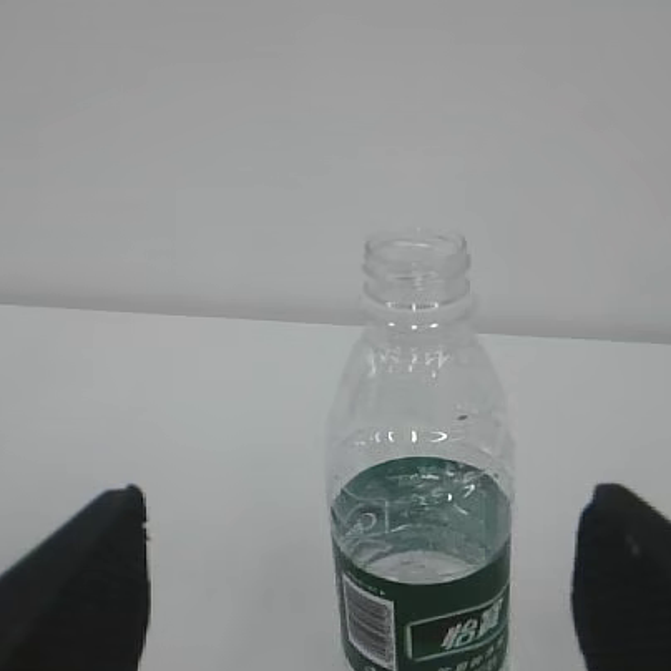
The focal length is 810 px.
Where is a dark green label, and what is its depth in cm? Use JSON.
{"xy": [427, 643], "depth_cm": 25.7}
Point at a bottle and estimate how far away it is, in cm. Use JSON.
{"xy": [419, 455], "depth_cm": 23.9}
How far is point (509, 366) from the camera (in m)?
0.507
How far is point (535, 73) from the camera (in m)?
0.464
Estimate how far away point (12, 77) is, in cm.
52.1
